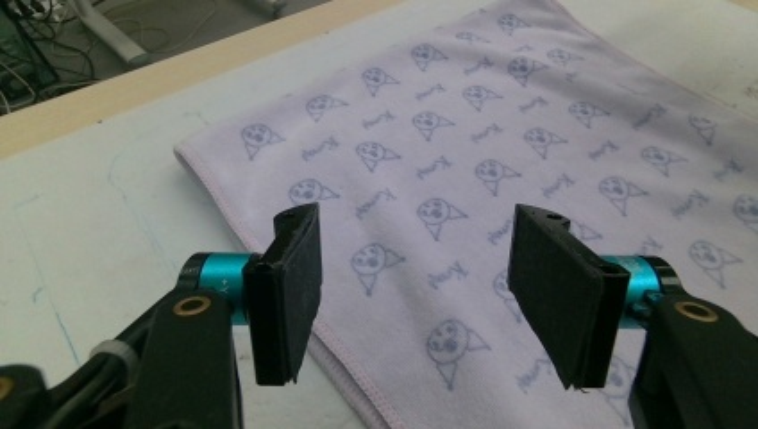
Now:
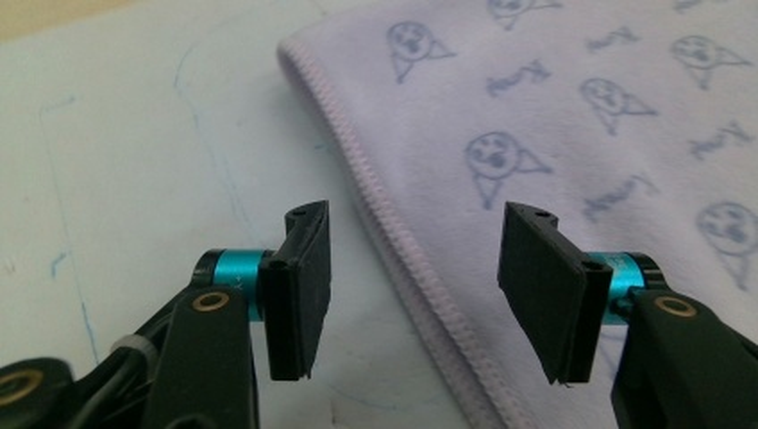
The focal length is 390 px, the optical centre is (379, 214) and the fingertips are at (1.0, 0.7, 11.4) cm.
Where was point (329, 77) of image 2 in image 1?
[204, 162]
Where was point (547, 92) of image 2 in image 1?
[337, 153]
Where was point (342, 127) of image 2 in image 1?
[212, 189]
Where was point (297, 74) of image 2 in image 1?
[186, 162]
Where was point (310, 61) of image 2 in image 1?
[191, 154]
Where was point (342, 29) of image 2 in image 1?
[212, 133]
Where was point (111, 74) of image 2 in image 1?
[63, 177]
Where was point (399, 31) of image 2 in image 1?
[249, 130]
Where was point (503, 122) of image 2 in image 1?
[311, 173]
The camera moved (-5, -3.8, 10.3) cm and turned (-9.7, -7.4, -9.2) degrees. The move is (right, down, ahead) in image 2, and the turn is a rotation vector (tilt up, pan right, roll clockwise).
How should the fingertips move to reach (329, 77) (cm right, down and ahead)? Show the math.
Same point in image 1: (204, 162)
Lens distortion: small
Corrected for the turn = (204, 162) rotated by (9.7, 7.4, 9.2) degrees = (271, 73)
Disparity in x = 271 - 329 = -58 px
Pixels from centre = 271 - 379 = -108 px
Depth = (focal length · move right - pixels from centre · move ahead) / disparity = (390 · (-5) - (-108) · 10.3) / (-58) = (-1950 - (-1112.4)) / (-58) = -837.6 / (-58) = 14.4 cm
Right of the camera = (x - centre x) · depth / focal length = (329 - 379) · 14.4 / 390 = -1.8 cm
Down from the camera = (y - centre y) · depth / focal length = (77 - 214) · 14.4 / 390 = -5.1 cm
From the fingertips = (right, down, depth) - fingertips = (-1.8, -5.1, 14.4) - (1.0, 0.7, 11.4) = (-2.8, -5.8, 3.0) cm
Between the fingers? no
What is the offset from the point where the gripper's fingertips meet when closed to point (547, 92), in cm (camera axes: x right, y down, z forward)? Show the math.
Same point in image 1: (337, 153)
Lens distortion: small
Corrected for the turn = (337, 153) rotated by (9.7, 7.4, 9.2) degrees = (403, 81)
Disparity in x = 403 - 547 = -144 px
Pixels from centre = 403 - 379 = 24 px
Depth = (focal length · move right - pixels from centre · move ahead) / disparity = (390 · (-5) - 24 · 10.3) / (-144) = (-1950 - 247.2) / (-144) = -2197.2 / (-144) = 15.3 cm
Right of the camera ≈ 6.7 cm
Down from the camera ≈ -4.9 cm
From the fingertips = (right, down, depth) - fingertips = (6.7, -4.9, 15.3) - (1.0, 0.7, 11.4) = (5.7, -5.6, 3.9) cm
Between the fingers? no
